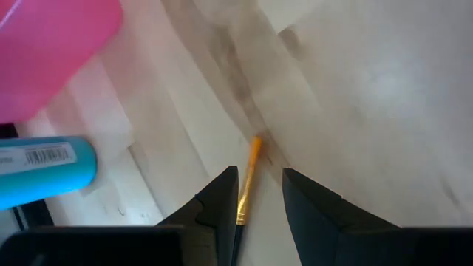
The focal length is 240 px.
measured fingertip distance to the blue bottle:
16.2 cm
